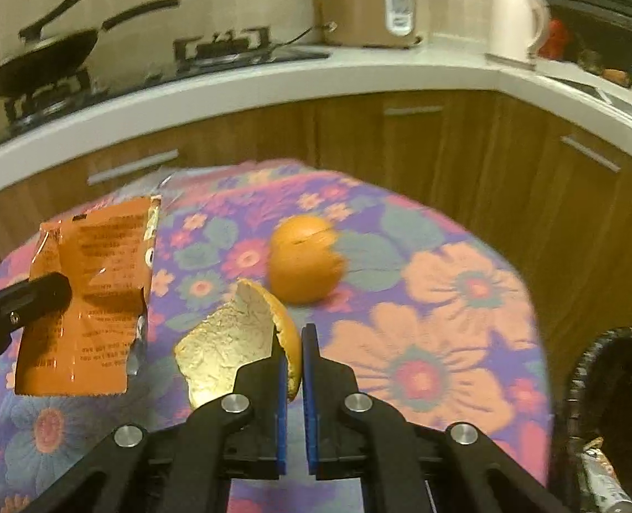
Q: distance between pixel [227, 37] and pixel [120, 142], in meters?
0.366 meters
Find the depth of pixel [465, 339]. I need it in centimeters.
21.1 centimeters
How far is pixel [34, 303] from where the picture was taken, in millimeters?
116 millimeters
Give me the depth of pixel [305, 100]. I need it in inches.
19.6 inches
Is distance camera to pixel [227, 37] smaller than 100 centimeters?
yes
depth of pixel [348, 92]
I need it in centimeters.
50.9 centimeters
